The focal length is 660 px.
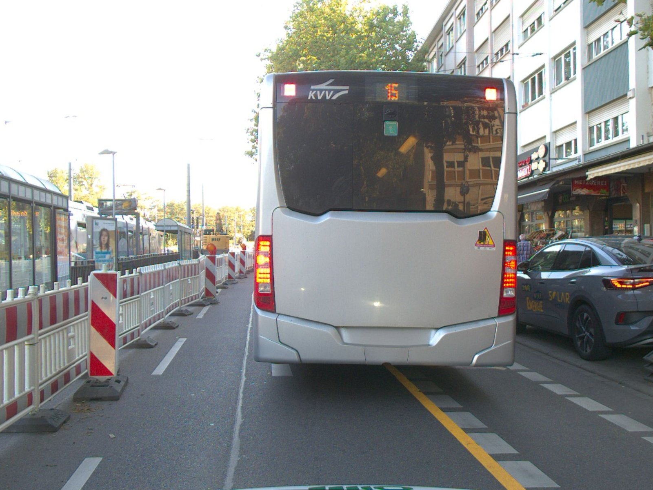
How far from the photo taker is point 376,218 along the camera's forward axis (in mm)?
6098

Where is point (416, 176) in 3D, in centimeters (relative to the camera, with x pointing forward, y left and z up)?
(613, -84, 61)

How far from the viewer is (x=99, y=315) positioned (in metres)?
6.69

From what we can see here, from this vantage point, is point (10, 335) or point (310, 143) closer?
point (10, 335)

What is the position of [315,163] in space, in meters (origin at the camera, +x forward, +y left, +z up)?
(6.09, 0.10, 0.72)

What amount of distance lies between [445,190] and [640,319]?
145 inches

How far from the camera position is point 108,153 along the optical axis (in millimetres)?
23473

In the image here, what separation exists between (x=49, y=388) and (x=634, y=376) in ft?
20.8

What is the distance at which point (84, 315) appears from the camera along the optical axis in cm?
689

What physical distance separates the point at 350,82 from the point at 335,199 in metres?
1.05

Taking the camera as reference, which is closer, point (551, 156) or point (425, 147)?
point (425, 147)

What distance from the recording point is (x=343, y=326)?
20.1 ft

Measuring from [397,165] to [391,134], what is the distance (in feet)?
0.92

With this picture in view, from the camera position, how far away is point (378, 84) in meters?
6.12

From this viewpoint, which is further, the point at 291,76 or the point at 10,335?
the point at 291,76

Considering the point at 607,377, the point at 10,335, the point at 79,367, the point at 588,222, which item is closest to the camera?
the point at 10,335

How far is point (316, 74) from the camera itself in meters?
6.08

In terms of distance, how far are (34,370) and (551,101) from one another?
24.7m

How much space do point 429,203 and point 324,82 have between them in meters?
1.46

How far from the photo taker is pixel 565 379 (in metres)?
7.71

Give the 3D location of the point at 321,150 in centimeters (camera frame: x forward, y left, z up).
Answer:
(608, 4, 83)

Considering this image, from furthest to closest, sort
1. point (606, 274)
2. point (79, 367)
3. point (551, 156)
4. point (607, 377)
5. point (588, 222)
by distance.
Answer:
1. point (551, 156)
2. point (588, 222)
3. point (606, 274)
4. point (607, 377)
5. point (79, 367)

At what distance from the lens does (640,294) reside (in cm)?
815
